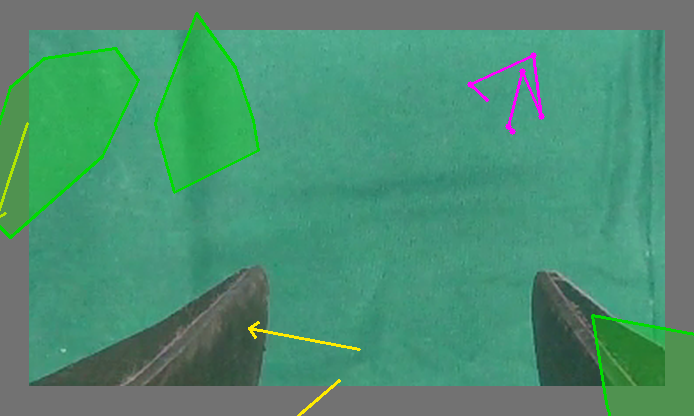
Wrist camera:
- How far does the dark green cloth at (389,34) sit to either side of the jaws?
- left by 0.008 metres
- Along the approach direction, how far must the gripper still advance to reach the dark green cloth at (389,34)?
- 0.129 metres
